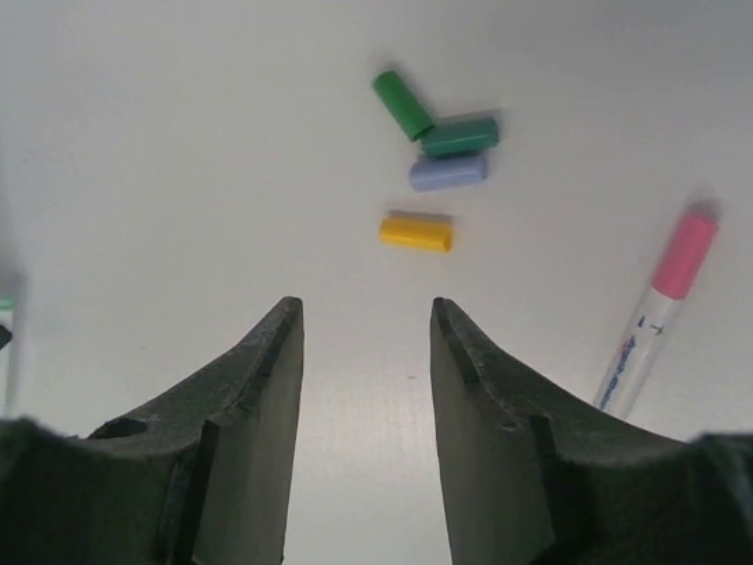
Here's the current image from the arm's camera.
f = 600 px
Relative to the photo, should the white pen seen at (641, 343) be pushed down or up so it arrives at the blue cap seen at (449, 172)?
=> up
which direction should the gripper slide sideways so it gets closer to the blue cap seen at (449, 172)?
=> right
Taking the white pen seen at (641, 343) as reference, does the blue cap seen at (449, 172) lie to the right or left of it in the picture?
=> left
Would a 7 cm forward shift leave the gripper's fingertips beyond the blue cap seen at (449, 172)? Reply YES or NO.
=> NO
